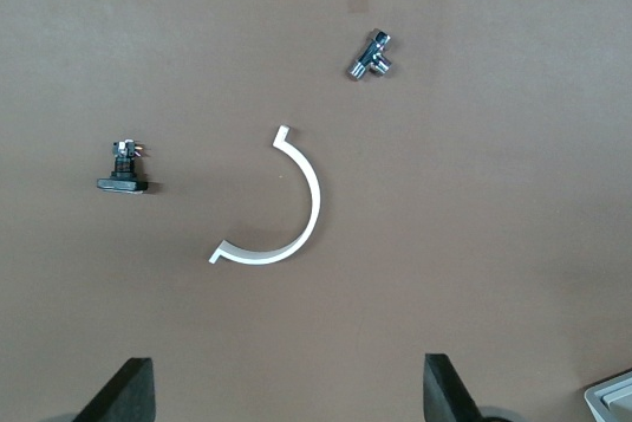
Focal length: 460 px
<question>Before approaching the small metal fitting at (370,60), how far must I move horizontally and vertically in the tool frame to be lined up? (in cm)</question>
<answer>6.6 centimetres right; 18.0 centimetres up</answer>
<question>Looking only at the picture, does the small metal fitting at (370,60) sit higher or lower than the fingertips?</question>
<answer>higher</answer>
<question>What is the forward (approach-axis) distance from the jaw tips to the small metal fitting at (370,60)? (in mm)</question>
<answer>372 millimetres</answer>
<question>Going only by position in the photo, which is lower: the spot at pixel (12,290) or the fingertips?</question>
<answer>the fingertips</answer>
